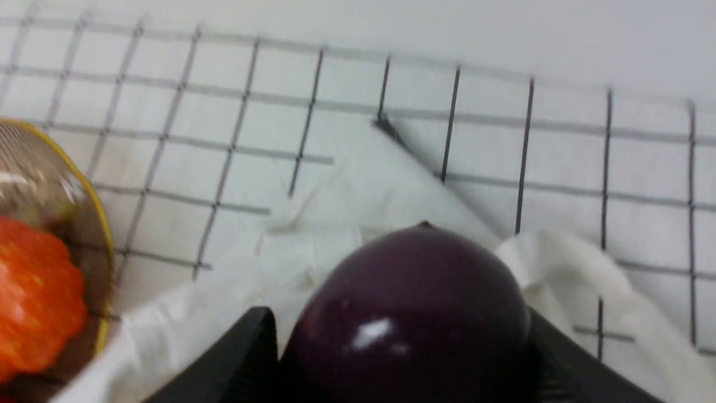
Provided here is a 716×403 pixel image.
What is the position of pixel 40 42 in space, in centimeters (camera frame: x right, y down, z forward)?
(-23.3, -12.0, 37.3)

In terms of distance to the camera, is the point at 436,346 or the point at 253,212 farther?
the point at 253,212

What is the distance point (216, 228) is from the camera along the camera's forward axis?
12.25 inches

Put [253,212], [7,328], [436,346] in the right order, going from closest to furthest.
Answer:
1. [436,346]
2. [7,328]
3. [253,212]

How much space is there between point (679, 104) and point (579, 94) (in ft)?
0.211

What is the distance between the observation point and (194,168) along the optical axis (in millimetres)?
327

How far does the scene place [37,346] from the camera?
0.227 metres

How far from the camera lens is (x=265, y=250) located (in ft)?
0.915

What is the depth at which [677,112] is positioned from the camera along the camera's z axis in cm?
33.5

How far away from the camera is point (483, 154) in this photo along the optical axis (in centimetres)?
32.9

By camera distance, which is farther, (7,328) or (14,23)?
(14,23)

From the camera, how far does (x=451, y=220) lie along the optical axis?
0.296 m

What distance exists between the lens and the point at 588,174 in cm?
32.1

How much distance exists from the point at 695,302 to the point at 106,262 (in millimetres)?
343

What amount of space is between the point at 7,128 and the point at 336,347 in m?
0.324

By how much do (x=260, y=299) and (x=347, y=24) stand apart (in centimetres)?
21.4

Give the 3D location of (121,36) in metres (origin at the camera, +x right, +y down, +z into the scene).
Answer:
(-0.173, -0.124, 0.371)

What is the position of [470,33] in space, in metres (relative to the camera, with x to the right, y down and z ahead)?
(0.077, -0.119, 0.351)

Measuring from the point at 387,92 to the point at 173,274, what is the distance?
18.2cm

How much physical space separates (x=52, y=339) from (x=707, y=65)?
41.3 centimetres

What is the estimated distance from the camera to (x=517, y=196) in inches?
12.51

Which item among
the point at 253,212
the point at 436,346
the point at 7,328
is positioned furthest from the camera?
the point at 253,212
